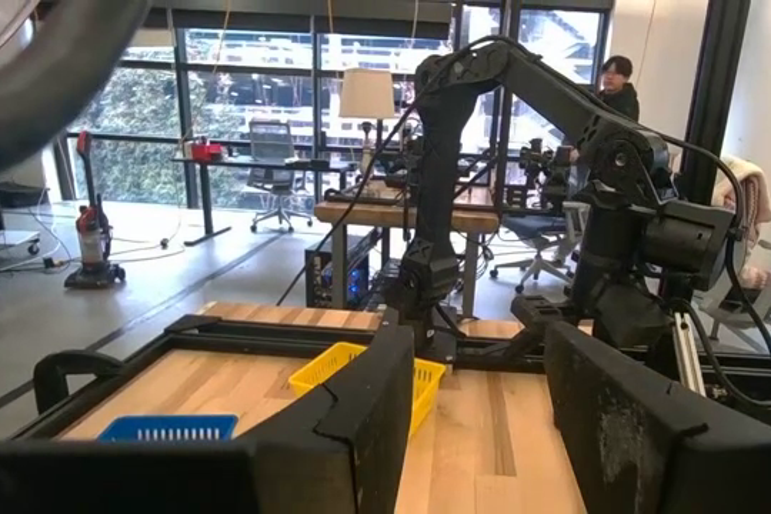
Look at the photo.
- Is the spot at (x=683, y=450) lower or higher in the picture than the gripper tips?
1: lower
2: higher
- 1
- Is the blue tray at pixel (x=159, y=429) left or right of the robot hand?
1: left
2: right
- 1
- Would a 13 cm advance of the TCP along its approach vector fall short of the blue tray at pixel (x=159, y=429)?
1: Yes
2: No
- 1
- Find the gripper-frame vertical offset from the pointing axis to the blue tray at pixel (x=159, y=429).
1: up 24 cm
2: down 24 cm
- 2
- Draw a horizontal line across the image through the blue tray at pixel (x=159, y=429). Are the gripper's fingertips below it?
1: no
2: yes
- 1
